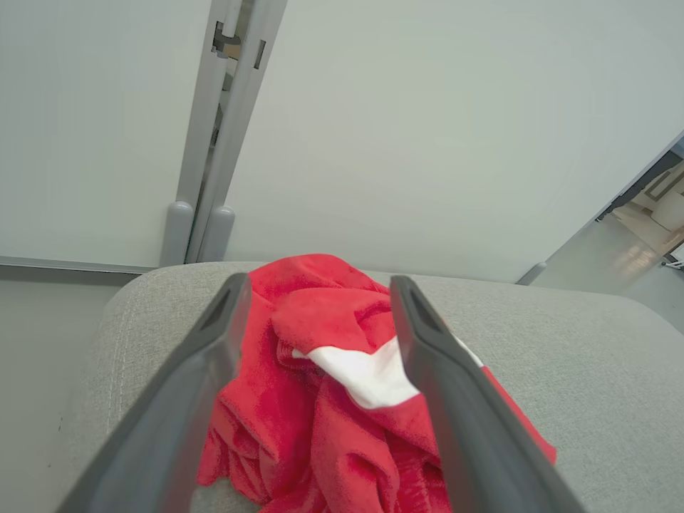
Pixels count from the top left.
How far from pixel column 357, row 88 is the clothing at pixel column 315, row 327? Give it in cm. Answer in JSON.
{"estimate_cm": 45.6}
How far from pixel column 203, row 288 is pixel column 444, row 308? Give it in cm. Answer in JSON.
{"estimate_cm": 29.3}
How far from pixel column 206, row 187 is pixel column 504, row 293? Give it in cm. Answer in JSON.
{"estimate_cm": 51.0}
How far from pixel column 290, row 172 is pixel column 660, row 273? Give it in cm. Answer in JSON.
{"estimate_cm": 353.1}
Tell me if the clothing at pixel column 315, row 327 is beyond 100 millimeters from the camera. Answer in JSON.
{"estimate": true}
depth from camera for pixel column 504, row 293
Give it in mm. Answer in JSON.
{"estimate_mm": 578}
